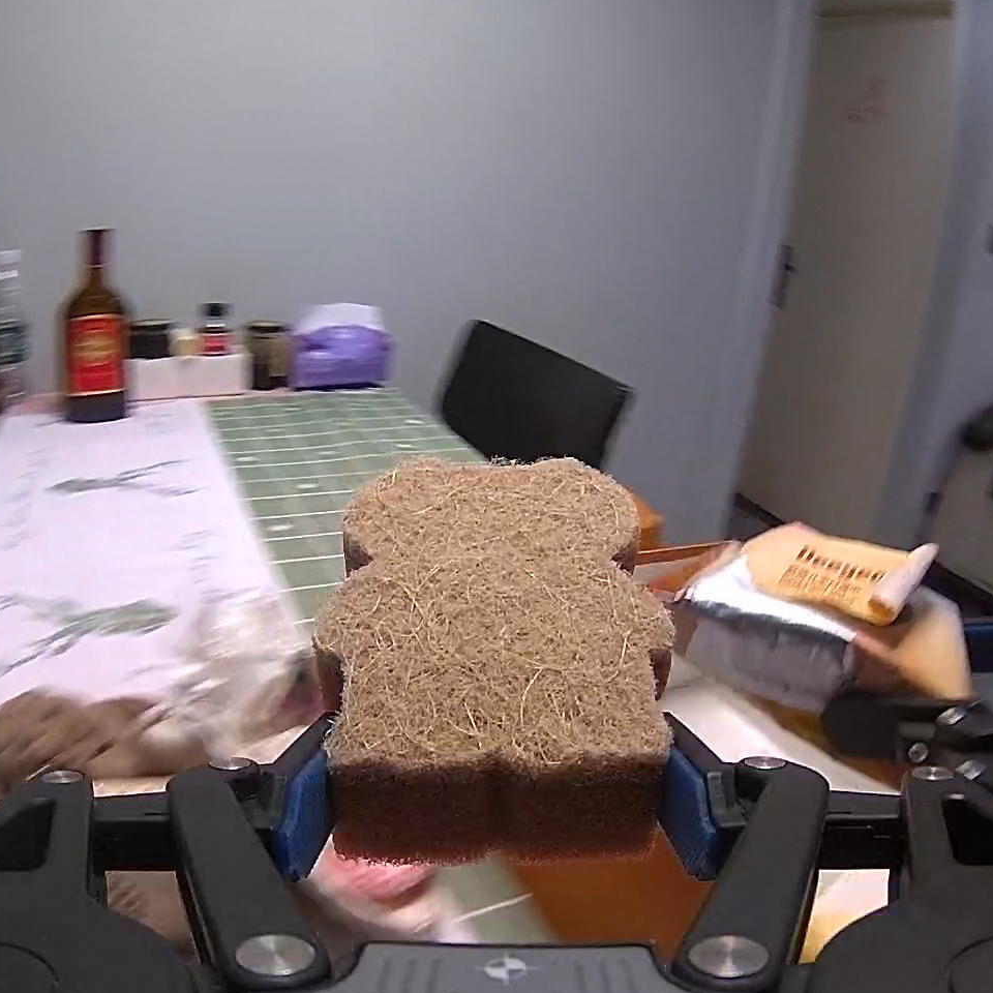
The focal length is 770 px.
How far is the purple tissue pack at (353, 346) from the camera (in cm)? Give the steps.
Physical span ≈ 15.2 cm
Opposite edges: (292, 346), (391, 346)
Span in the image = 391 − 292 = 99 px
Distance from the camera = focal length × physical span / span in the image = 770 × 15.2 / 99 = 118.2 cm
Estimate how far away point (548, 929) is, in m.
0.33
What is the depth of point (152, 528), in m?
0.66
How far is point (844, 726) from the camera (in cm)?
19.4
